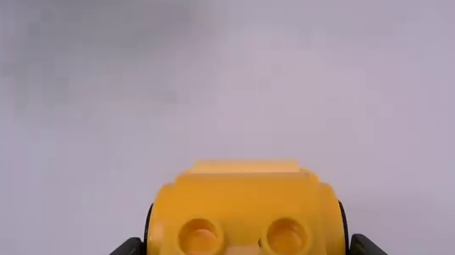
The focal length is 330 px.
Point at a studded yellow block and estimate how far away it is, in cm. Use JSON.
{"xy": [247, 246], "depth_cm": 6.6}
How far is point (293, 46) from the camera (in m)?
0.239
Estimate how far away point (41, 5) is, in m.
0.265
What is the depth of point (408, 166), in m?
0.188
